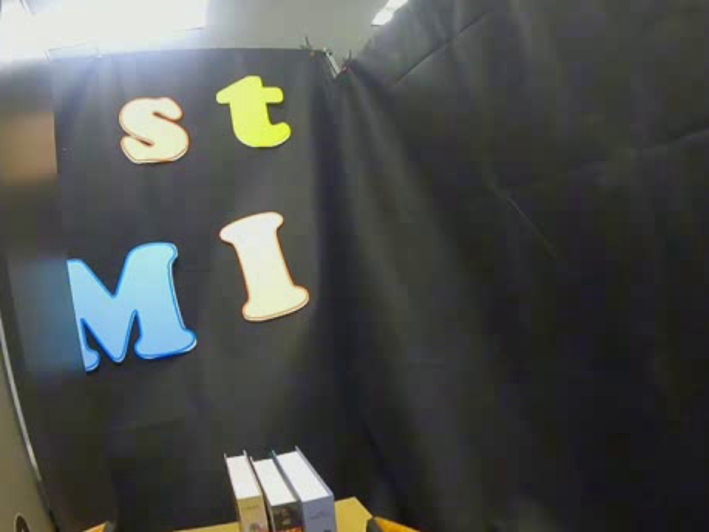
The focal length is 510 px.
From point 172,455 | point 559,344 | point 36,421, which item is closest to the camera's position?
point 36,421

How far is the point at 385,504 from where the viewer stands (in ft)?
3.23

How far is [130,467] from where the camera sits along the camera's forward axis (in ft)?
2.94

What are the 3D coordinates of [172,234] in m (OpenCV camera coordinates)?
(-0.418, -0.088, 1.079)

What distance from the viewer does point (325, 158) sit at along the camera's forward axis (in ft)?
4.20

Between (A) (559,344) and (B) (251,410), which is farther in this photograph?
(B) (251,410)

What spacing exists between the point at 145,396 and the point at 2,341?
2.226 feet

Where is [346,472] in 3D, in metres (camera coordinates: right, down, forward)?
(0.002, 0.536, 1.048)

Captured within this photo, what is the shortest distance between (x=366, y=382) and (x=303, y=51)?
1117 millimetres

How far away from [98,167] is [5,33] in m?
0.75

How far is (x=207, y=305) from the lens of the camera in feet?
3.48

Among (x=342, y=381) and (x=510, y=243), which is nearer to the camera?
(x=510, y=243)

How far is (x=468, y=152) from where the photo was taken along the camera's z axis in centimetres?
90.0

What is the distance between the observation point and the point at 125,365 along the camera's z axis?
960 mm

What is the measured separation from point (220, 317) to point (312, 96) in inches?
30.36

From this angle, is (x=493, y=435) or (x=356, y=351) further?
(x=356, y=351)

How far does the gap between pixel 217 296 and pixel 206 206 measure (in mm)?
252

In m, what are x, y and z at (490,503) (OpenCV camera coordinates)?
(0.280, 0.483, 0.799)

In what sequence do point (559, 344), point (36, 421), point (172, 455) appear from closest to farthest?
point (36, 421) → point (559, 344) → point (172, 455)

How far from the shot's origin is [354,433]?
42.37 inches

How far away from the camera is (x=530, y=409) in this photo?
2.531ft

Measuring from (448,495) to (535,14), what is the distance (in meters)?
0.99

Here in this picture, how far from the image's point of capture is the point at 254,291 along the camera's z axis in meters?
1.10
